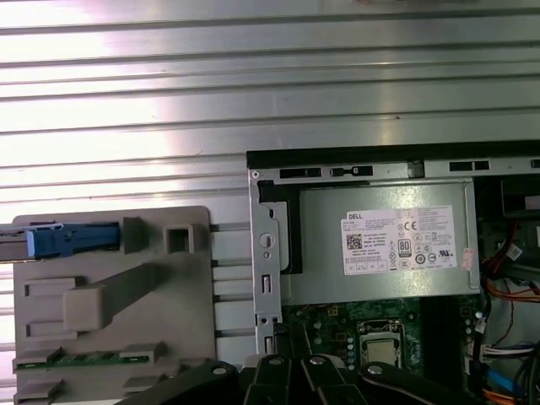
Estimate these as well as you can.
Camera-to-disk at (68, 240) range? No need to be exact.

25 cm.

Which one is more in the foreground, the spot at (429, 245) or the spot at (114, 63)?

The spot at (429, 245).

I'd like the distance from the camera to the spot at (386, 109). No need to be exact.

39 cm.

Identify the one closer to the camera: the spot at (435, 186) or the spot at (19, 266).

The spot at (435, 186).

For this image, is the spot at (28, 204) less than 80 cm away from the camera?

Yes.

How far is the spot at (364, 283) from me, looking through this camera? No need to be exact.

22 cm.

